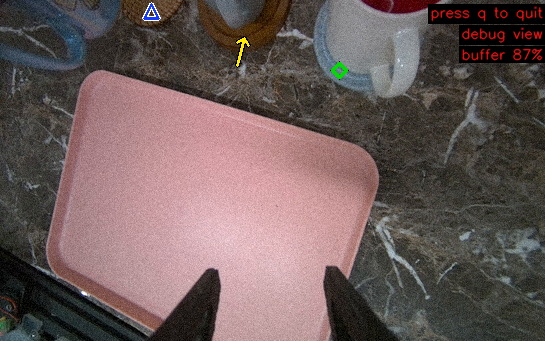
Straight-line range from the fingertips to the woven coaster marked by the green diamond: 0.194 metres.
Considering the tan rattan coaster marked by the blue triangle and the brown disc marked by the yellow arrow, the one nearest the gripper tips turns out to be the brown disc.
